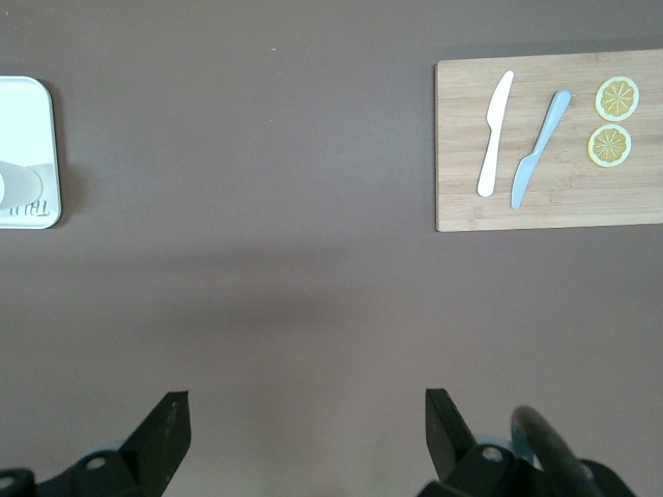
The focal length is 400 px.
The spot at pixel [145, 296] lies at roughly 24.7 in from the camera.
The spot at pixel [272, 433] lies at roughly 25.9 in from the camera.
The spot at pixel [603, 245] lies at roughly 23.4 in from the camera.
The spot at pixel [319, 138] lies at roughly 22.9 in from the camera.
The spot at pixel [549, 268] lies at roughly 23.7 in from the camera.
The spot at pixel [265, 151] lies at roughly 23.1 in from the camera.
